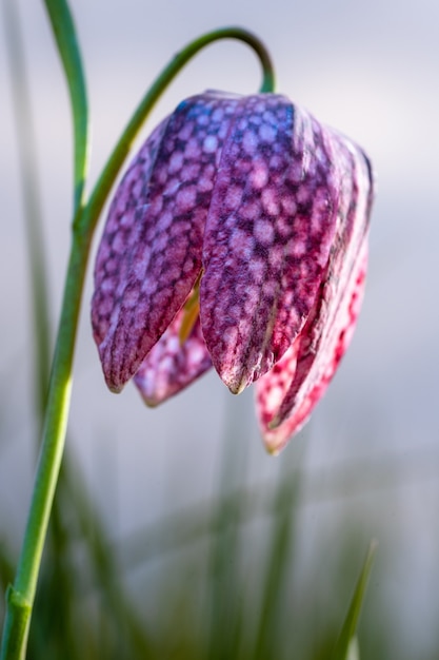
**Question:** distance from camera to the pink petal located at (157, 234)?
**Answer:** Roughly 17.2 centimeters from the viewpoint.

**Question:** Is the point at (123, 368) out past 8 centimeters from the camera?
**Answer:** Yes.

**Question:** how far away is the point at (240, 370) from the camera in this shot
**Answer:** The camera is 16.3 centimeters from the point at (240, 370).

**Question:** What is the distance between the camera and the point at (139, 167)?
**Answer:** I'd say 18.2 centimeters.

